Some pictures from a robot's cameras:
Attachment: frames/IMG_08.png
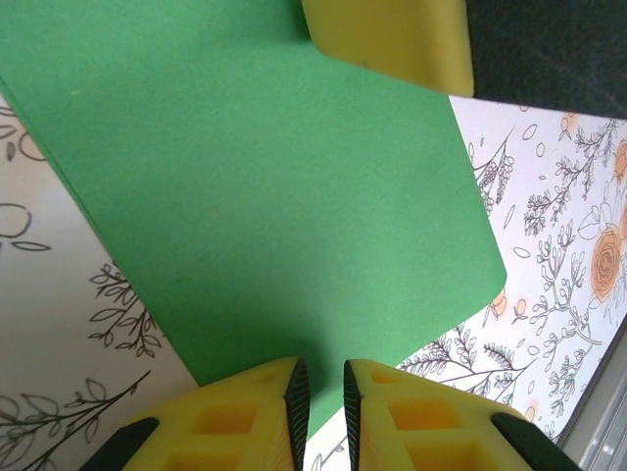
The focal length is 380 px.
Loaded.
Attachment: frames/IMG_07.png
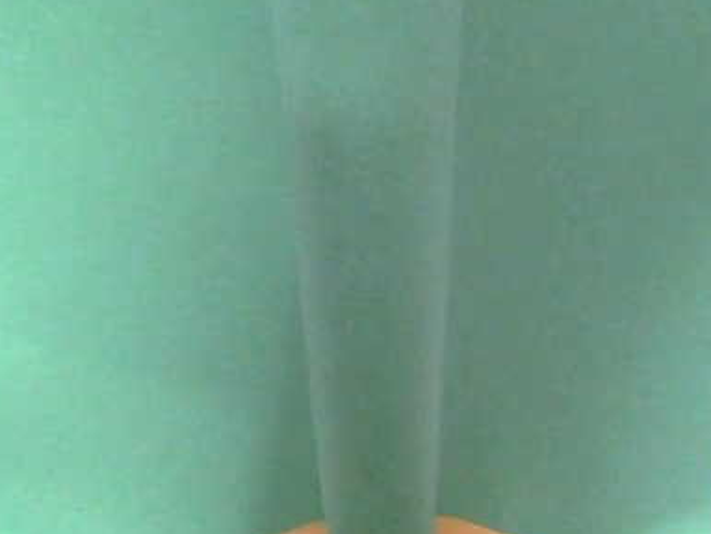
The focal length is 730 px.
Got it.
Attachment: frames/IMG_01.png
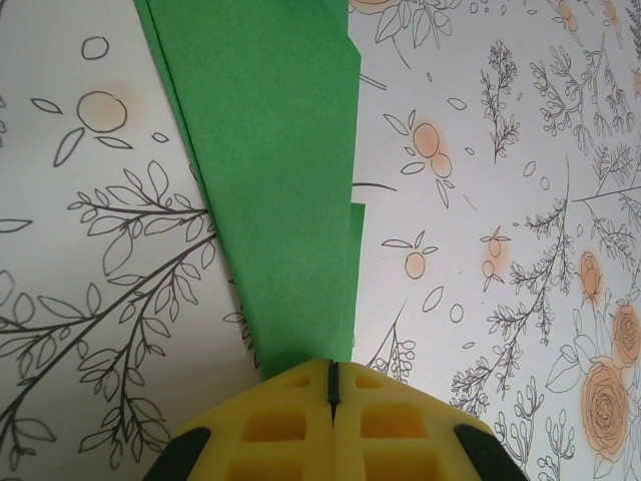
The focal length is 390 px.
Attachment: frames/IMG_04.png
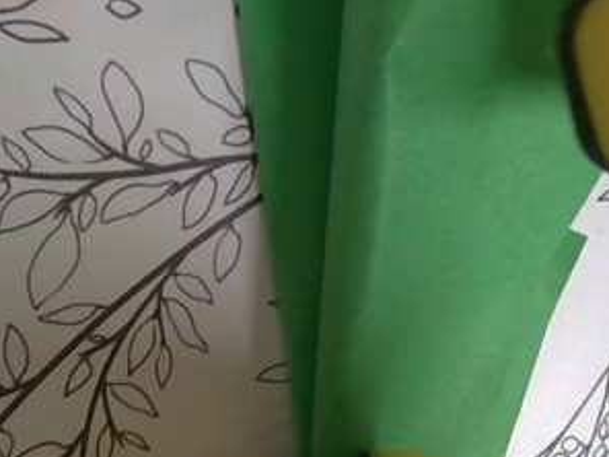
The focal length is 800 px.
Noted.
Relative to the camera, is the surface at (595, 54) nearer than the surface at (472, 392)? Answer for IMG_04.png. Yes
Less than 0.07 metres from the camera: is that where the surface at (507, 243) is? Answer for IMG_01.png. No
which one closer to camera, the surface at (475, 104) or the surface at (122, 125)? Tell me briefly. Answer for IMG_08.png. The surface at (122, 125), it seems.
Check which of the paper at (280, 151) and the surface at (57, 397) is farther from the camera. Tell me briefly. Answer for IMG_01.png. The paper at (280, 151) is more distant.
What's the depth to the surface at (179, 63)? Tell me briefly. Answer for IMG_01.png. It's about 0.087 metres away.
